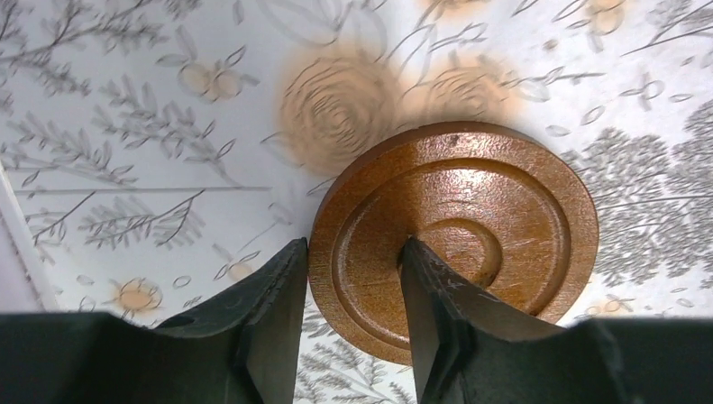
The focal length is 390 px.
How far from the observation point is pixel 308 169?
13.9cm

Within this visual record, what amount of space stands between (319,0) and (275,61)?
0.074 feet

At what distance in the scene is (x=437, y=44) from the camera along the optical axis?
11.9 cm

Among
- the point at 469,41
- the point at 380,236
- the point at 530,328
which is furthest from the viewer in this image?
the point at 380,236

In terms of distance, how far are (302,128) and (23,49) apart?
3.42 inches

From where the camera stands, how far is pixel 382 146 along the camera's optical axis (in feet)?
0.431

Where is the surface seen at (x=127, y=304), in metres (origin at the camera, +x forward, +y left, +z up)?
(0.168, 0.099, -0.044)

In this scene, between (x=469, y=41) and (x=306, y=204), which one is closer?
(x=469, y=41)

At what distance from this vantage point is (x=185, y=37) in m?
0.118

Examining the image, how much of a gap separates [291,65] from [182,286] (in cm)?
10.3

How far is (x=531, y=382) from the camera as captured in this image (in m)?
0.045

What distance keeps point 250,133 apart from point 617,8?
0.400 ft

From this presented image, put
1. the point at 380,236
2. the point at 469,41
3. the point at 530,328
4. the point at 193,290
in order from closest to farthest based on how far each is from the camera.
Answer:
the point at 530,328 < the point at 469,41 < the point at 380,236 < the point at 193,290

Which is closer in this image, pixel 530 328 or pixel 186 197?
pixel 530 328

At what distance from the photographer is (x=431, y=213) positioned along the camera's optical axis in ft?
0.457

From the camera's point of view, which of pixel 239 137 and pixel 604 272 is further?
pixel 604 272

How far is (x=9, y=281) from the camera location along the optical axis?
0.206 meters

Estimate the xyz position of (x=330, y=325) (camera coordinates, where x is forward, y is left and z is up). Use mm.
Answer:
(159, 11, -50)

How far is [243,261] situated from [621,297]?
16.5cm

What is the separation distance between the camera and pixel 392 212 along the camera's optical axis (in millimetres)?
139

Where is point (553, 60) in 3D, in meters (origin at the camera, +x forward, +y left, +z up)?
(0.121, -0.063, 0.045)

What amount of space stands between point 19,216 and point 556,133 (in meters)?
0.199

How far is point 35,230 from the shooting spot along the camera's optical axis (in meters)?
0.151
